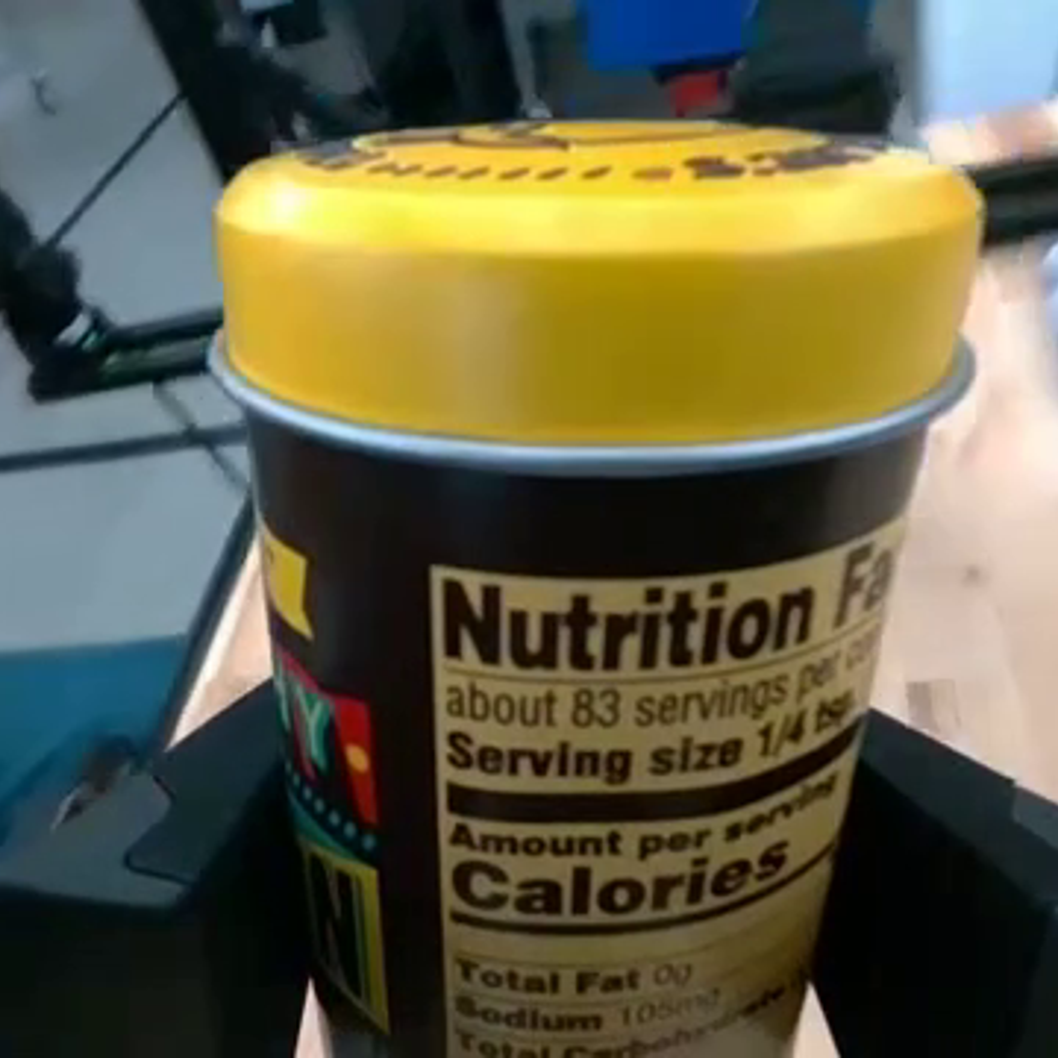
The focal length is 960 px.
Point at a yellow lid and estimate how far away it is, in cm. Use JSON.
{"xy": [592, 239], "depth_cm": 4.4}
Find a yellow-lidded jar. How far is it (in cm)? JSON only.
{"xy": [592, 559], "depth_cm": 5.3}
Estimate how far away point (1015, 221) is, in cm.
59.6
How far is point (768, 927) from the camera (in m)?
0.070
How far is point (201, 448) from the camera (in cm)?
208.6
